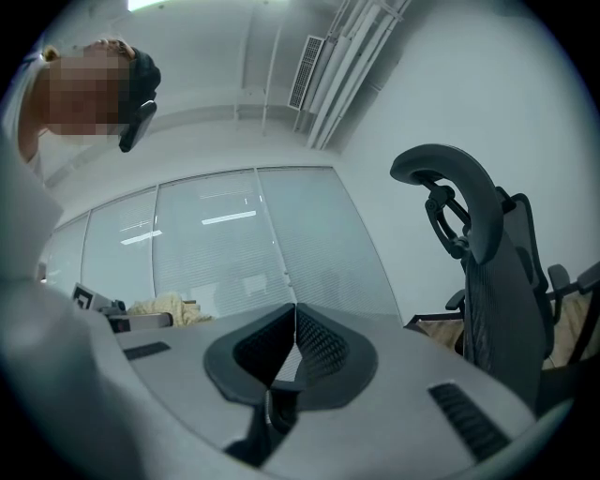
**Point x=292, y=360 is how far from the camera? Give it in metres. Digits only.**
0.899

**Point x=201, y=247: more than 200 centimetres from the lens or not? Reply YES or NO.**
NO.

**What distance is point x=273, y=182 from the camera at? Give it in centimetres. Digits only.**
152.2

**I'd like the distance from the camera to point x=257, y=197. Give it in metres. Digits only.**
1.390

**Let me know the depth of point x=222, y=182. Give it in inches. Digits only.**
53.2

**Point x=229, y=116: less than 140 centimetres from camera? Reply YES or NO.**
NO.

